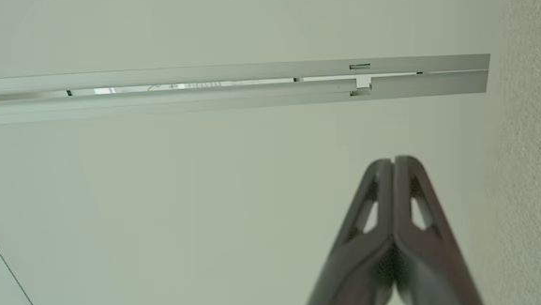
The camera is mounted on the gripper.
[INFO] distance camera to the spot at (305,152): 34.8in
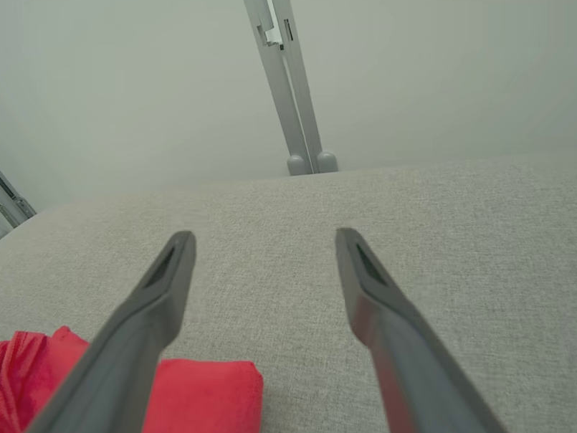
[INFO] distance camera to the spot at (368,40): 23.9in
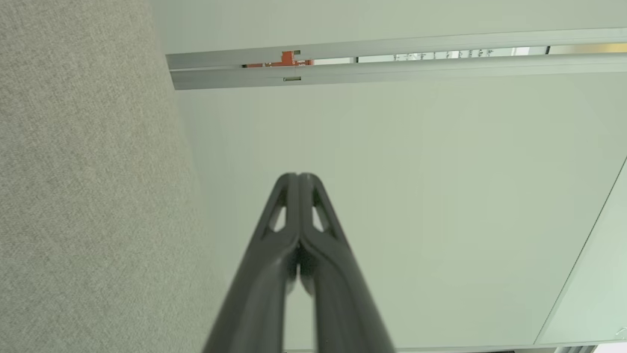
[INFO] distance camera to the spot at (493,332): 46.7in
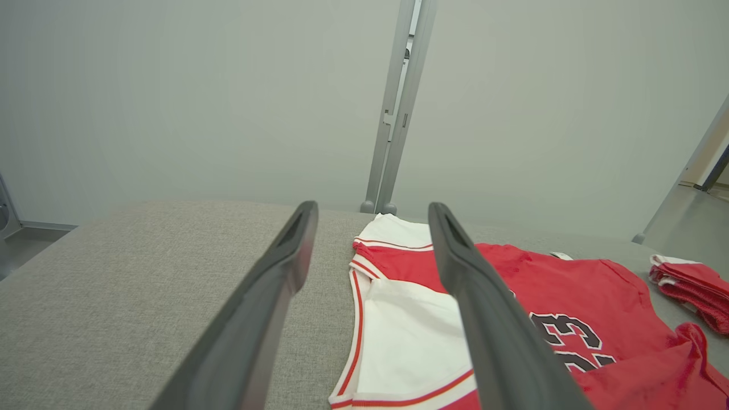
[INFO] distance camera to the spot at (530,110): 29.2in
